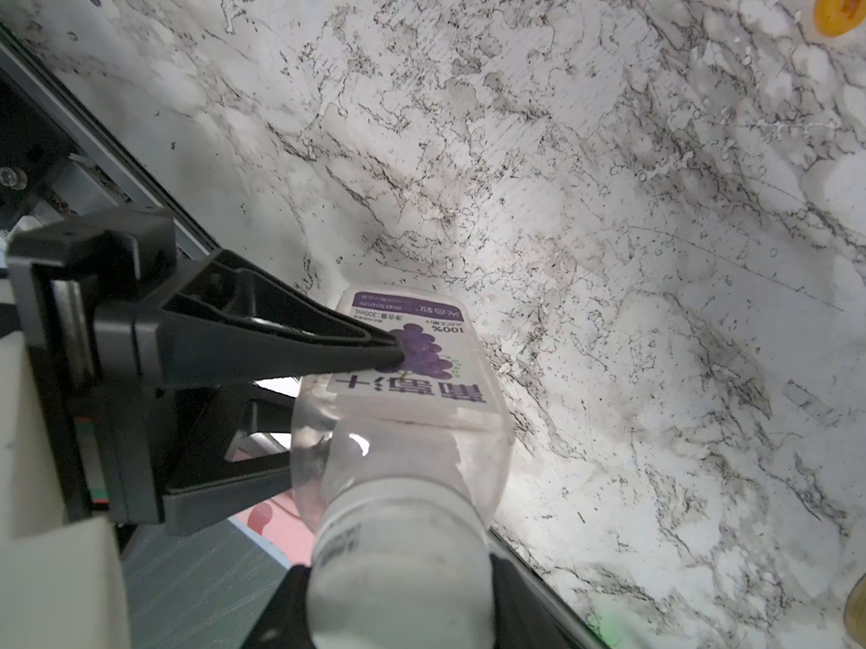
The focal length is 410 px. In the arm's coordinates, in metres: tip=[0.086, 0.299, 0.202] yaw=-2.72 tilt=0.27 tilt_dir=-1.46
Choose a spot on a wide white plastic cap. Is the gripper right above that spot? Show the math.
Wide white plastic cap: pixel (402, 589)
Spot straight below the gripper: (412, 590)
Offset right in the image ~ -0.003 m
Offset up in the image ~ 0.015 m
Image right, in the arm's axes = (cos(yaw), sin(yaw)) = (cos(-2.72), sin(-2.72)) = (-0.912, -0.409)
Image up, in the arm's axes = (-sin(yaw), cos(yaw)) = (0.409, -0.912)
Move = offset right * image right + offset up * image up = -0.003 * (-0.912, -0.409) + 0.015 * (0.409, -0.912) = (0.009, -0.012) m
Goal = tip + move = (0.086, 0.299) + (0.009, -0.012) = (0.095, 0.287) m
Distance to move = sqrt(0.009**2 + (-0.012)**2) = 0.015 m
Lined up (within 0.02 m)? 0.015 < 0.02, so yes
